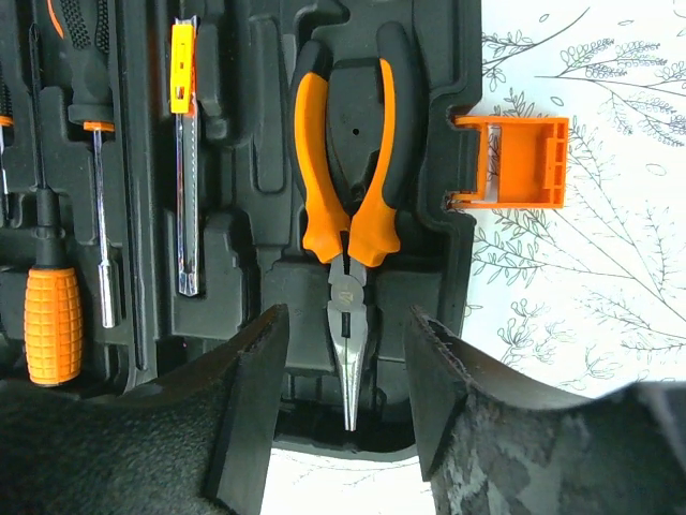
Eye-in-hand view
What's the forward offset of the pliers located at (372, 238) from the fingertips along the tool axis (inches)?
Looks like 1.2 inches.
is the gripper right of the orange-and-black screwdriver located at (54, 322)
yes
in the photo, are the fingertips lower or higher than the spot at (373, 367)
The fingertips are higher in the photo.
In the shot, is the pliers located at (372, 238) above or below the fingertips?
The pliers located at (372, 238) appears above the fingertips in the shot.
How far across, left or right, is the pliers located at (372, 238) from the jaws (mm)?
Should be 11 millimeters right.
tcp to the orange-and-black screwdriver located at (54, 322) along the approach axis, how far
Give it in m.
The orange-and-black screwdriver located at (54, 322) is 0.033 meters ahead.
